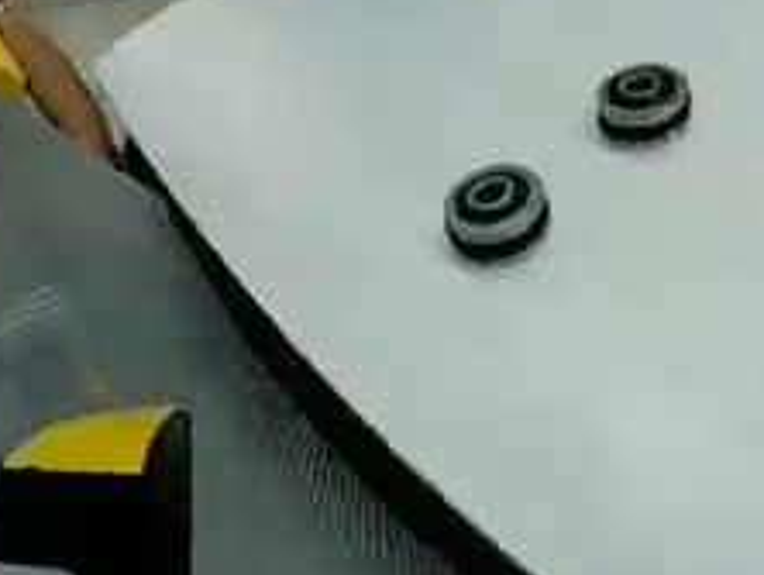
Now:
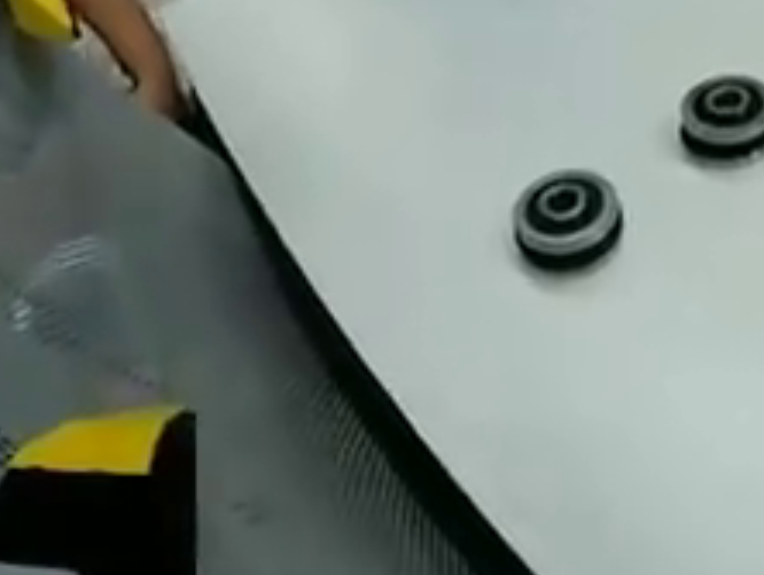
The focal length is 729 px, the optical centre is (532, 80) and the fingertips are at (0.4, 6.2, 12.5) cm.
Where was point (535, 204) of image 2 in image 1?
[463, 199]
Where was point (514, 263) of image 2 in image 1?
[446, 255]
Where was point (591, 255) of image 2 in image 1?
[520, 243]
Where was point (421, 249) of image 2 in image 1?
[358, 254]
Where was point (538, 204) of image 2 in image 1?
[467, 198]
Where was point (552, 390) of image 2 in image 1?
[496, 368]
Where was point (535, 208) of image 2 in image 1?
[463, 202]
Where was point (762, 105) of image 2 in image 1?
[674, 86]
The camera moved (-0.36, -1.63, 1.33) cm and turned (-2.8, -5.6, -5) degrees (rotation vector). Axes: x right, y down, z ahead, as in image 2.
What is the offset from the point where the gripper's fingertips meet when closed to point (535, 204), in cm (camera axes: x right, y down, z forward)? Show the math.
Same point in image 1: (463, 199)
Lens distortion: small
With the camera's turn undone = (463, 199) rotated by (2.8, 5.6, 5) degrees = (526, 159)
Parallax in y = 159 - 204 = -45 px
Pixels from centre = 159 - 80 = 79 px
Depth = (focal length · move down - pixels from centre · move ahead) / parallax = (729 · (-1.63) - 79 · 1.33) / (-45) = (-1188.27 - 105.07) / (-45) = -1293.34 / (-45) = 28.7 cm
Right of the camera = (x - centre x) · depth / focal length = (535 - 532) · 28.7 / 729 = 0.1 cm
Down from the camera = (y - centre y) · depth / focal length = (204 - 80) · 28.7 / 729 = 4.9 cm
From the fingertips = (right, down, depth) - fingertips = (0.1, 4.9, 28.7) - (0.4, 6.2, 12.5) = (-0.3, -1.3, 16.2) cm
Between the fingers? no
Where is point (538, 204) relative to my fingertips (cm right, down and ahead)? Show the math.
Same point in image 1: (467, 198)
Lens distortion: small
With the camera's turn undone = (467, 198) rotated by (2.8, 5.6, 5) degrees = (530, 158)
Parallax in y = 158 - 204 = -46 px
Pixels from centre = 158 - 80 = 78 px
Depth = (focal length · move down - pixels from centre · move ahead) / parallax = (729 · (-1.63) - 78 · 1.33) / (-46) = (-1188.27 - 103.74) / (-46) = -1292.01 / (-46) = 28.1 cm
Right of the camera = (x - centre x) · depth / focal length = (538 - 532) · 28.1 / 729 = 0.2 cm
Down from the camera = (y - centre y) · depth / focal length = (204 - 80) · 28.1 / 729 = 4.8 cm
From the fingertips = (right, down, depth) - fingertips = (0.2, 4.8, 28.1) - (0.4, 6.2, 12.5) = (-0.2, -1.4, 15.6) cm
Between the fingers? no
